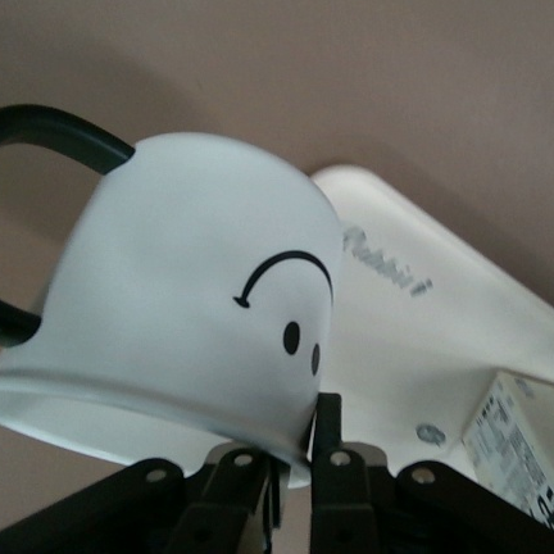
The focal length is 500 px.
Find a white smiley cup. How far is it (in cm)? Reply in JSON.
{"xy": [178, 339], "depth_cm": 10.8}
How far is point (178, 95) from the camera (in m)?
0.30
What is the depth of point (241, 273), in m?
0.12
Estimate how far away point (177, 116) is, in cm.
30.2
